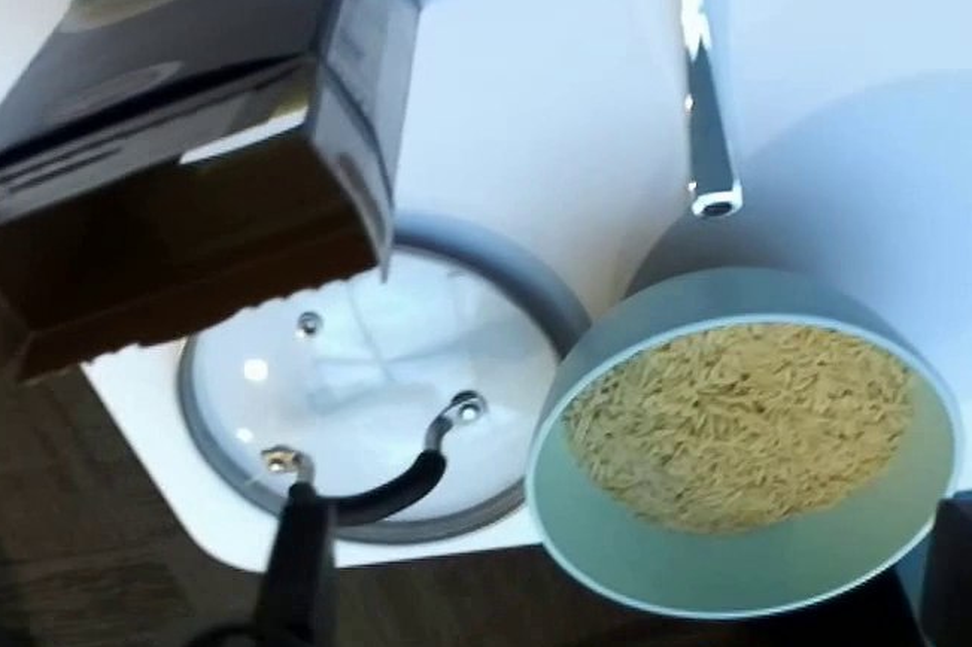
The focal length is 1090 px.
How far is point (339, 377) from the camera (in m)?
0.455
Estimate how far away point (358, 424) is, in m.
0.471
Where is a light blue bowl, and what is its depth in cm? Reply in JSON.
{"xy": [759, 573], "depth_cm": 44.0}
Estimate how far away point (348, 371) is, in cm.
45.2
